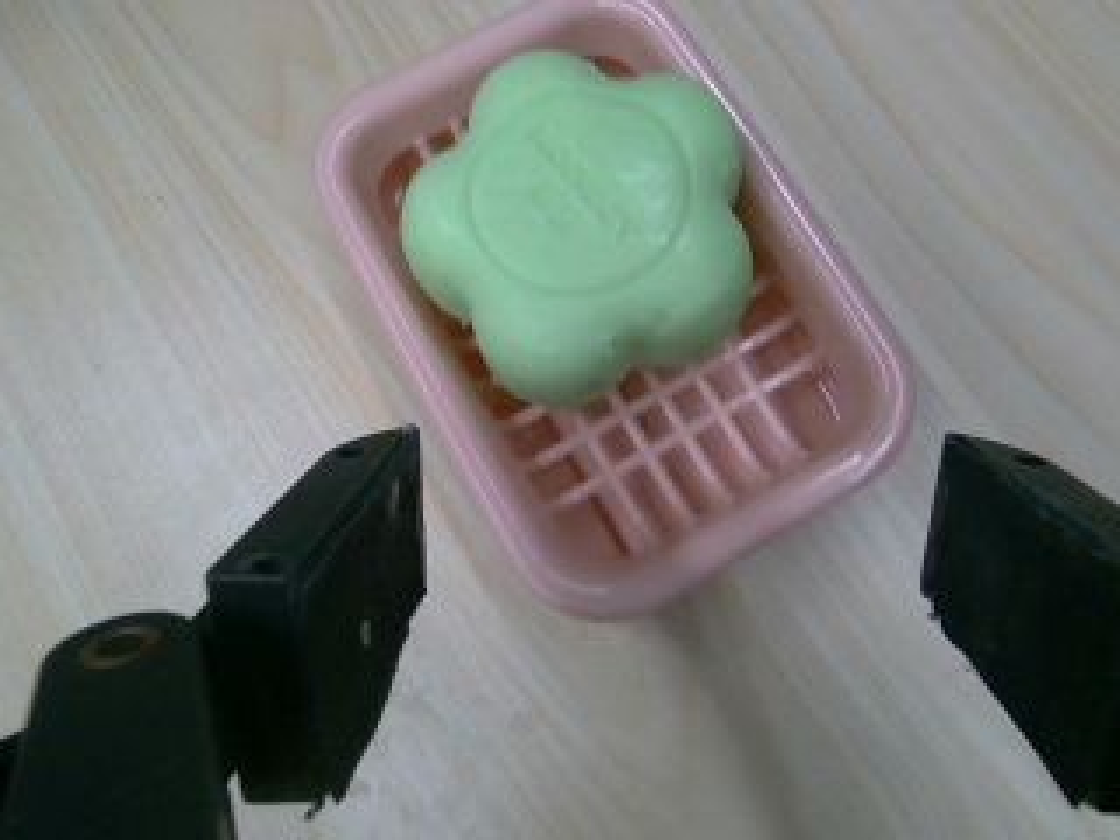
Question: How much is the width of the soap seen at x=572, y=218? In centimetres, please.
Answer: 6.0 cm

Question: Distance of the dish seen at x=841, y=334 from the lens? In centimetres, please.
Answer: 15.5 cm

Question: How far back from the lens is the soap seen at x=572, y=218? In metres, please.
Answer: 0.130 m

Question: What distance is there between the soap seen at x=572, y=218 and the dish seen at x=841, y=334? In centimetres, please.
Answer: 6.2 cm

